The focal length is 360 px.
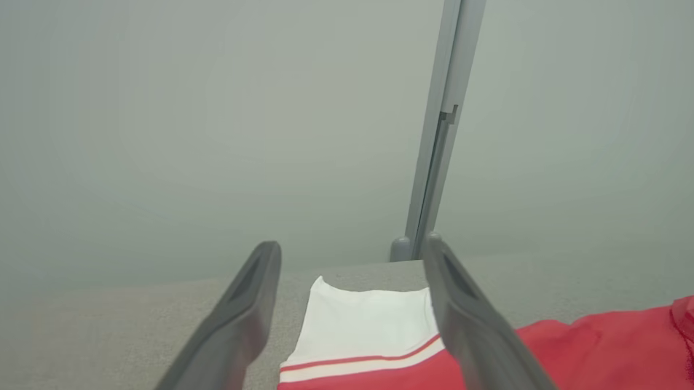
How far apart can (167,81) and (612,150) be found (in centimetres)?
87.8

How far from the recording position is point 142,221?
1.857 ft

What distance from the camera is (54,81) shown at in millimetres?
469

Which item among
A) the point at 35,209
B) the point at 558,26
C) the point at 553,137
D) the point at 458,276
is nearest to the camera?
the point at 458,276

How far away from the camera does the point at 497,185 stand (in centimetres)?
73.5

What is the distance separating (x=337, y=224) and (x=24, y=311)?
453 millimetres

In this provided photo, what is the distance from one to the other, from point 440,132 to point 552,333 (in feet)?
1.46

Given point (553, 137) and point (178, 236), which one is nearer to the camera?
point (178, 236)

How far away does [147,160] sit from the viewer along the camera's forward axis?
1.760 ft

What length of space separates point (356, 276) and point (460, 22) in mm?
463

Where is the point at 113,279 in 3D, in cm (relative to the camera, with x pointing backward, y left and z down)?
(-58.3, 38.6, 13.9)

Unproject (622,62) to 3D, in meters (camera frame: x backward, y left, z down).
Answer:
(-0.686, -0.543, -0.263)

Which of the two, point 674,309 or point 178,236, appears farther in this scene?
point 178,236

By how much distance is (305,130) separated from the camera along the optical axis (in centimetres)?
58.4

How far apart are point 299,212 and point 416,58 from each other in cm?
32.3

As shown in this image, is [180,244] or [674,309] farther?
[180,244]

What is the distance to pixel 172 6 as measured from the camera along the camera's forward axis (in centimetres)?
47.8

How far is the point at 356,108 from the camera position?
594mm

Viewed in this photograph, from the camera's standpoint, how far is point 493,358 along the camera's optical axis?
67 mm

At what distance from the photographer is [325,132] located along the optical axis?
0.59 meters

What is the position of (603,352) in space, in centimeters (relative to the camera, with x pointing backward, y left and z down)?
(-27.1, -21.2, 13.0)

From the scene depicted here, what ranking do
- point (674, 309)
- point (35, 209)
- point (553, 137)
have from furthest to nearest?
point (553, 137)
point (35, 209)
point (674, 309)

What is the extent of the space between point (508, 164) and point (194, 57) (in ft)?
1.94
